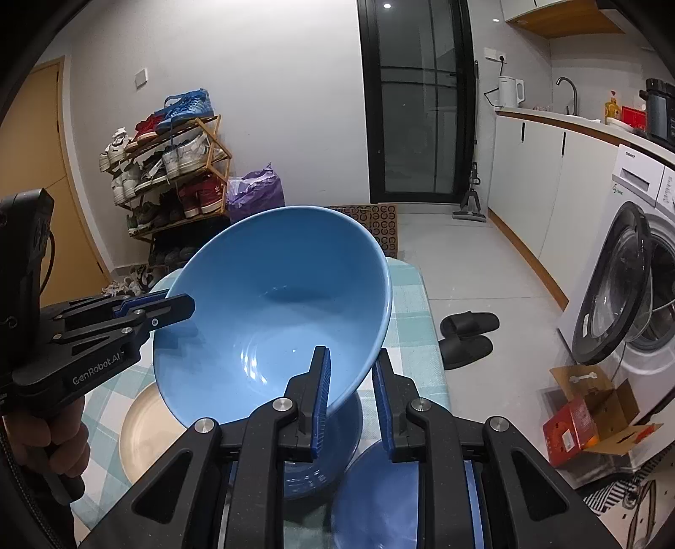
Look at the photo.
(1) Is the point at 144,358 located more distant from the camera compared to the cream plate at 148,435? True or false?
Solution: true
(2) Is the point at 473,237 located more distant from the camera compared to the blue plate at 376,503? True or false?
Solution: true
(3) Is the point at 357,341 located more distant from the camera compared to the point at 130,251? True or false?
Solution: false
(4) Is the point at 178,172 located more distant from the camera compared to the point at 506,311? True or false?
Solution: false
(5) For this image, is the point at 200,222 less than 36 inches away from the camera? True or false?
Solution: false
